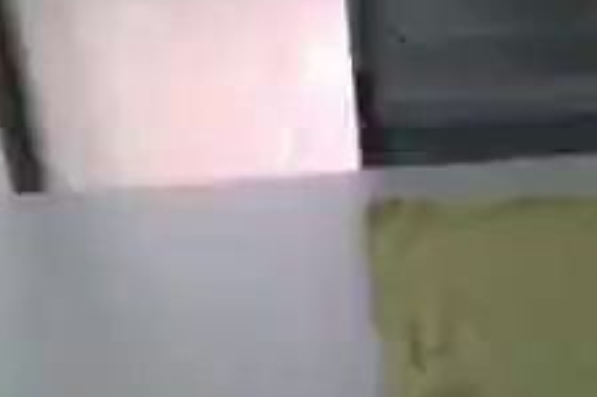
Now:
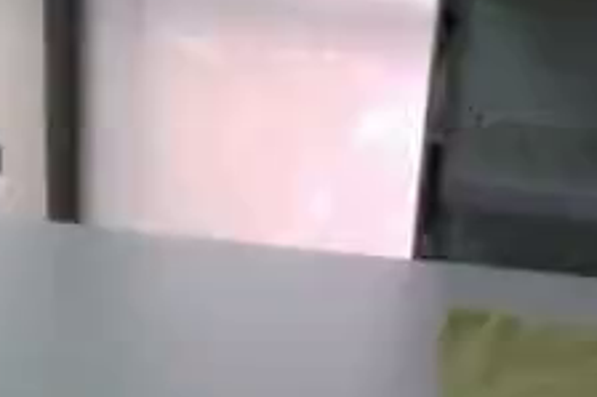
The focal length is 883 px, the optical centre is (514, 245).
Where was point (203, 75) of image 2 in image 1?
[135, 43]
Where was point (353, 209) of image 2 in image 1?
[308, 142]
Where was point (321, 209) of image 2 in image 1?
[273, 151]
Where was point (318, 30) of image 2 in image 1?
out of view
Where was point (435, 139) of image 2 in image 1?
[361, 67]
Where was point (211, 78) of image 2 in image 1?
[144, 44]
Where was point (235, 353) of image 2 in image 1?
[204, 265]
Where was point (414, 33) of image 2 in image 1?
out of view
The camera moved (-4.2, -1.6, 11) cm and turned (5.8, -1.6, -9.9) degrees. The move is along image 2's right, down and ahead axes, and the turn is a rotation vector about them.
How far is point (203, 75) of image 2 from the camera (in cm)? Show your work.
In image 1: (135, 43)
Lens distortion: small
With the camera's turn undone = (135, 43) rotated by (-5.8, 1.6, 9.9) degrees = (203, 79)
Parallax in y = 79 - 75 = 4 px, too small to triangulate
Estimated depth ≈ 164.2 cm
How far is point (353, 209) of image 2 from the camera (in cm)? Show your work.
In image 1: (308, 142)
Lens distortion: small
With the camera's turn undone = (308, 142) rotated by (-5.8, 1.6, 9.9) degrees = (348, 201)
Parallax in y = 201 - 209 = -8 px, too small to triangulate
Estimated depth ≈ 170.8 cm
